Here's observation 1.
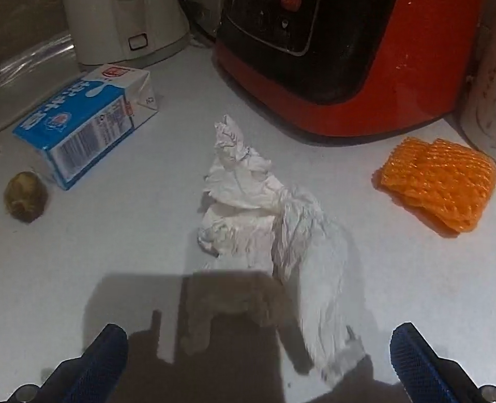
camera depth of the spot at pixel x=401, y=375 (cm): 9
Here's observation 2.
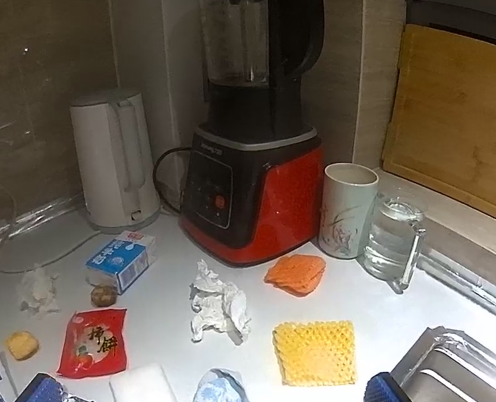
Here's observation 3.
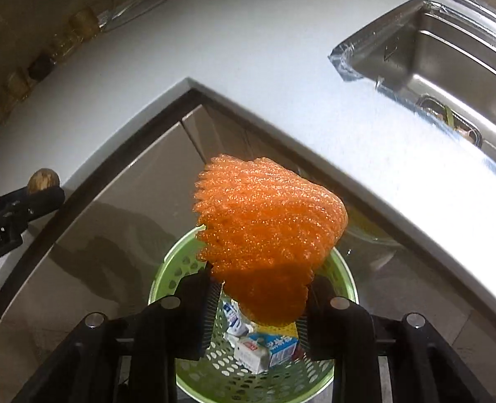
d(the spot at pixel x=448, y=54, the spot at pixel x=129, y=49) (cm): 62
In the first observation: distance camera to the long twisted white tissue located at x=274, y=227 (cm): 15
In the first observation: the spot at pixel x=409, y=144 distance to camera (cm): 20
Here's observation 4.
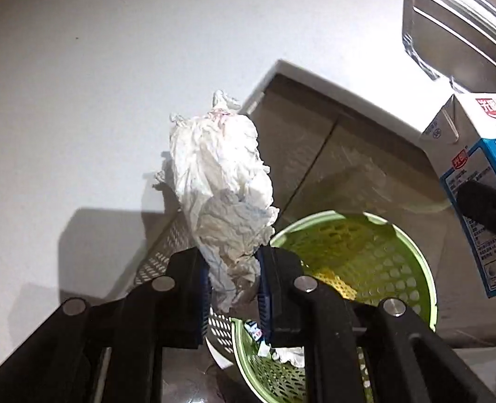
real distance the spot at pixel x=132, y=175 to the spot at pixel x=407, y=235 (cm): 33
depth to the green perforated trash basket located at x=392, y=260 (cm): 37
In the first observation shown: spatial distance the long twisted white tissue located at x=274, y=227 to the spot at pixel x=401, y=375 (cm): 9
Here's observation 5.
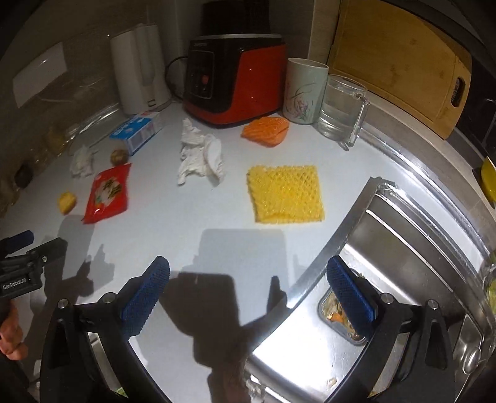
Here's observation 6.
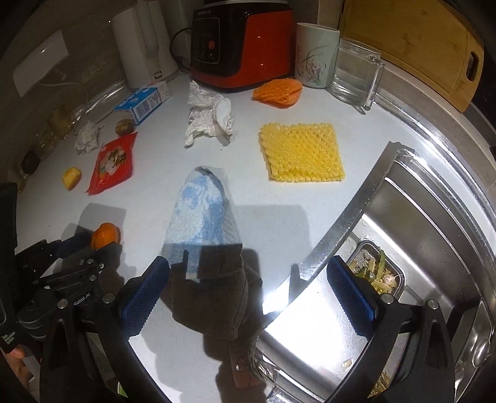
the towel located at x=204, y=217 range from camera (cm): 17
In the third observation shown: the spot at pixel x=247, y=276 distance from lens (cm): 9
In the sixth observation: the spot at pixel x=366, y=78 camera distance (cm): 24
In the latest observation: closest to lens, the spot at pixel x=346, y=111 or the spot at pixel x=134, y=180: spot at pixel x=134, y=180
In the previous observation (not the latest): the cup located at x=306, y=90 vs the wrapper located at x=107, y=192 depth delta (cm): 6
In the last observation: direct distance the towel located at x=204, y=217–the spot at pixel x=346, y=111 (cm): 30
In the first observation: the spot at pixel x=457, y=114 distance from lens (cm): 25
